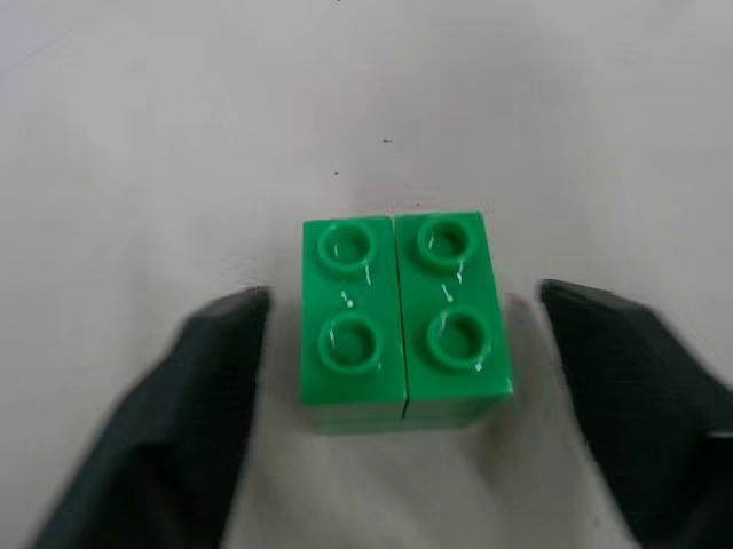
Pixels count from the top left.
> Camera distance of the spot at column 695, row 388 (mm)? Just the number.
63
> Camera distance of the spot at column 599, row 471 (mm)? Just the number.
78
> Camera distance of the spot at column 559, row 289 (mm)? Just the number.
97
